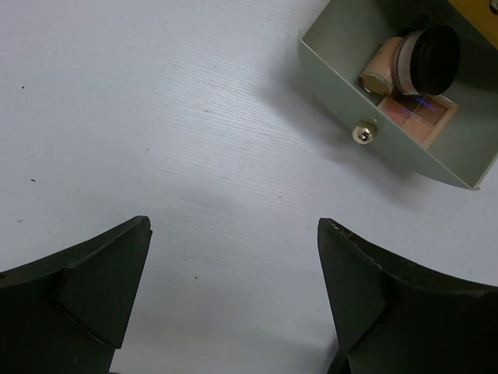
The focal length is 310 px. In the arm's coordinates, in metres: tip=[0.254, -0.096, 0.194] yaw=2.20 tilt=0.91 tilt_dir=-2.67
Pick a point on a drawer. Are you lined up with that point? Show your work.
Drawer: pixel (343, 39)
Going straight down, the gripper lands at: (205, 207)
Offset right in the image ≈ 0.138 m
Offset up in the image ≈ 0.174 m
Image right, in the arm's axes = (cos(yaw), sin(yaw)) = (cos(2.20), sin(2.20)) = (-0.589, 0.808)
Image up, in the arm's axes = (-sin(yaw), cos(yaw)) = (-0.808, -0.589)
Move = offset right × image right + offset up × image up = 0.138 × (-0.589, 0.808) + 0.174 × (-0.808, -0.589) = (-0.222, 0.009) m
New position = tip + move = (0.254, -0.096) + (-0.222, 0.009) = (0.032, -0.087) m
Length of the move = √((-0.222)² + 0.009²) = 0.222 m
Lined up (within 0.02 m)? 0.222 ≥ 0.02, so no
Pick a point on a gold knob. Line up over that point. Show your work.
Gold knob: pixel (366, 132)
Going straight down, the gripper lands at: (205, 207)
Offset right in the image ≈ 0.149 m
Offset up in the image ≈ 0.074 m
Image right, in the arm's axes = (cos(yaw), sin(yaw)) = (cos(2.20), sin(2.20)) = (-0.589, 0.808)
Image up, in the arm's axes = (-sin(yaw), cos(yaw)) = (-0.808, -0.589)
Move = offset right × image right + offset up × image up = 0.149 × (-0.589, 0.808) + 0.074 × (-0.808, -0.589) = (-0.148, 0.077) m
New position = tip + move = (0.254, -0.096) + (-0.148, 0.077) = (0.106, -0.019) m
Length of the move = √((-0.148)² + 0.077²) = 0.167 m
Already lined up (within 0.02 m)? 0.167 ≥ 0.02, so no
